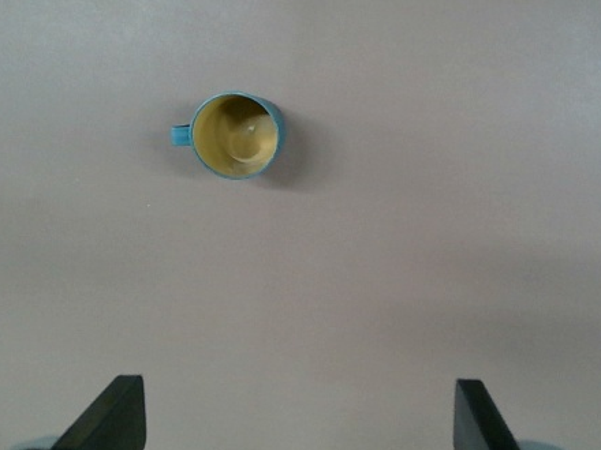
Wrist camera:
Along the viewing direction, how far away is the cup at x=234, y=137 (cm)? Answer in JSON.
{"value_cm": 58.0}

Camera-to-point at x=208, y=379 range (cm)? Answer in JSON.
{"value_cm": 65.5}

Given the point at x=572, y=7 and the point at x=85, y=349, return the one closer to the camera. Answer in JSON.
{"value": "point at x=572, y=7"}

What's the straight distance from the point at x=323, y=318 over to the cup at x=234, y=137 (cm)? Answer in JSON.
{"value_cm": 23.2}

